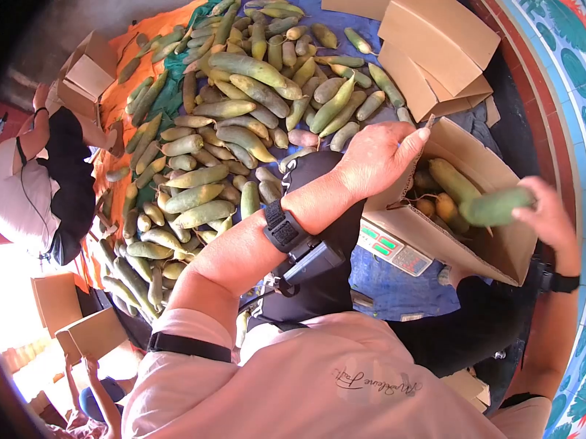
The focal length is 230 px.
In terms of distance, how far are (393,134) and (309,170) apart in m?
0.12

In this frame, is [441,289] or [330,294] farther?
[441,289]

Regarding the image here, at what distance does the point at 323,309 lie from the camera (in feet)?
1.16

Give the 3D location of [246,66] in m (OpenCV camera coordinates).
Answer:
(-0.153, -0.456, 0.555)

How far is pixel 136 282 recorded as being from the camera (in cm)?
65.4

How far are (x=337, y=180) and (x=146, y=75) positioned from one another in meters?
1.21

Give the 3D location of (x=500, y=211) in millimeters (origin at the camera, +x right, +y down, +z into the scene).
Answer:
(325, -12, 244)

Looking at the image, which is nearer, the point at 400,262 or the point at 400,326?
the point at 400,262

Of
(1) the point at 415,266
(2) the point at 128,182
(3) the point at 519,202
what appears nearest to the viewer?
(3) the point at 519,202

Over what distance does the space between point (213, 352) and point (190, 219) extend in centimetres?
55.3

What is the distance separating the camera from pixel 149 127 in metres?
0.75

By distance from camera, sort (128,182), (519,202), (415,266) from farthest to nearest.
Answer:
(128,182) > (415,266) > (519,202)

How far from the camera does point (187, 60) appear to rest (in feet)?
2.44

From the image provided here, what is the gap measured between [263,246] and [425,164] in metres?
0.43

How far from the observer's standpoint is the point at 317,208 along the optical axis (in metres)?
0.23

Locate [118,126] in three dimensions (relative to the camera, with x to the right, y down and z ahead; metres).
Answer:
(-0.901, -0.460, 0.814)

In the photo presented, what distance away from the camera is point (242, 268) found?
0.802ft

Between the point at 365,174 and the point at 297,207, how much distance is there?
77 millimetres

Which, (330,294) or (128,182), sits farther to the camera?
(128,182)

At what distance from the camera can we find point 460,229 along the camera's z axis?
45.8 centimetres

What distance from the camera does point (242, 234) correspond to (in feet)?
0.80

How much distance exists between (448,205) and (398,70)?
0.57 m

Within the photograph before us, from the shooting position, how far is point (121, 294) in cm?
66.3
